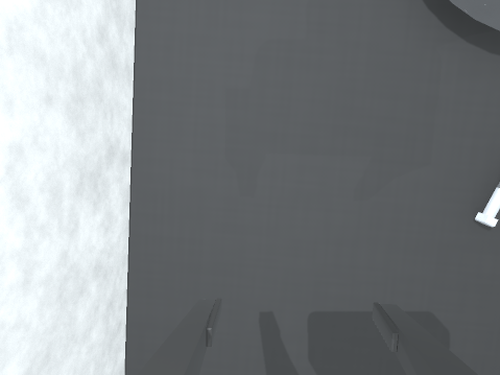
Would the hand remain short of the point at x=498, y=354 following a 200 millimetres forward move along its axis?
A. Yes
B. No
B.
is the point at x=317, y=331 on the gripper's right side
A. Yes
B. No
A.
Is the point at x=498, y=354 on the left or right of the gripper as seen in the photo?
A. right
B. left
A.
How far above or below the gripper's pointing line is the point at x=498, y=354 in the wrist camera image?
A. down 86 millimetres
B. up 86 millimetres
A.
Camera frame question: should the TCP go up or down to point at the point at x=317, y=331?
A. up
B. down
B.
